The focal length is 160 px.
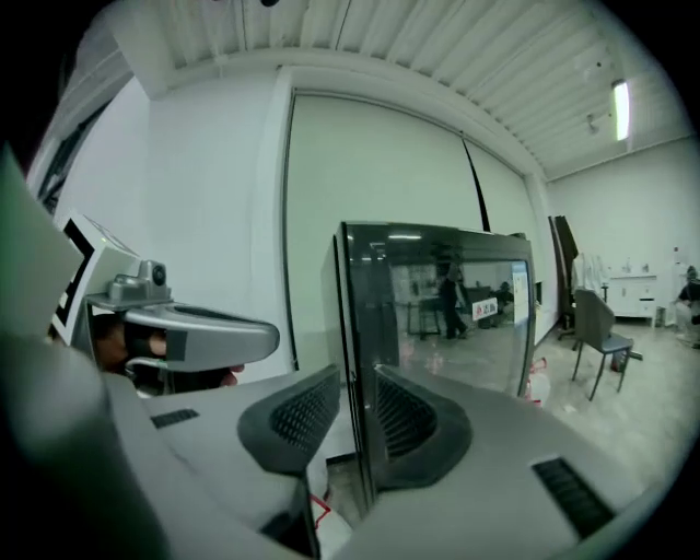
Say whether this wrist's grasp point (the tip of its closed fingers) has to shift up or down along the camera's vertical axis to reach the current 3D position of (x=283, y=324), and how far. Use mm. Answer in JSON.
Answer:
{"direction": "down", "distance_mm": 150}

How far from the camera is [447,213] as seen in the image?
1191 millimetres

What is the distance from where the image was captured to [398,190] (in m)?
1.043

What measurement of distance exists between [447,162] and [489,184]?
689mm

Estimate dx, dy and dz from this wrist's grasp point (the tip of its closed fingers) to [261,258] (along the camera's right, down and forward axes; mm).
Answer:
(-361, -148, 515)

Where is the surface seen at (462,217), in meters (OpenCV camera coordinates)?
(0.958, -0.570, 1.250)

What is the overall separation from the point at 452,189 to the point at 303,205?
1.266m

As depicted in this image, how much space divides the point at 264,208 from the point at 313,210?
29.4 cm

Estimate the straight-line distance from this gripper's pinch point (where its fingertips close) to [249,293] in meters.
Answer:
0.659

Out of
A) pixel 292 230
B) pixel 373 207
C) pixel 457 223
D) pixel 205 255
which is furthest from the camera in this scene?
pixel 457 223

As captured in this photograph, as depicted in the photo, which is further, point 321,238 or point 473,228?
point 473,228

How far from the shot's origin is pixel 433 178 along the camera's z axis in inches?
45.54

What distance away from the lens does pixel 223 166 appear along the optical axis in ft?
1.918

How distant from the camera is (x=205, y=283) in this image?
57.2 cm

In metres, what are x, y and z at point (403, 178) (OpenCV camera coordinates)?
(0.363, -0.746, 1.060)

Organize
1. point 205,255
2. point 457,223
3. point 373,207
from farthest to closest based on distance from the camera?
point 457,223
point 373,207
point 205,255

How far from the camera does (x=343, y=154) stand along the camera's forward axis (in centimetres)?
92.8

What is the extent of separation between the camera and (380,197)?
99.4cm

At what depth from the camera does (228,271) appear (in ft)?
1.960

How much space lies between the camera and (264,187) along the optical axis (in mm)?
626

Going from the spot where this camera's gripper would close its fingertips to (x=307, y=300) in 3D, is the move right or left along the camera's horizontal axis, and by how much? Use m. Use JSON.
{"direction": "left", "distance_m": 0.220}

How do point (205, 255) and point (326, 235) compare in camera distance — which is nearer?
point (205, 255)

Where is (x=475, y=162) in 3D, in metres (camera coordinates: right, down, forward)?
(1.358, -1.329, 1.355)

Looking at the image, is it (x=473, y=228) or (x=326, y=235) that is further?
(x=473, y=228)

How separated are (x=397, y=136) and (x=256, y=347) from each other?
63.75 inches

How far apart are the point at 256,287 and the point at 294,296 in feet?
0.700

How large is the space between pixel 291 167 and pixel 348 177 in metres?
0.348
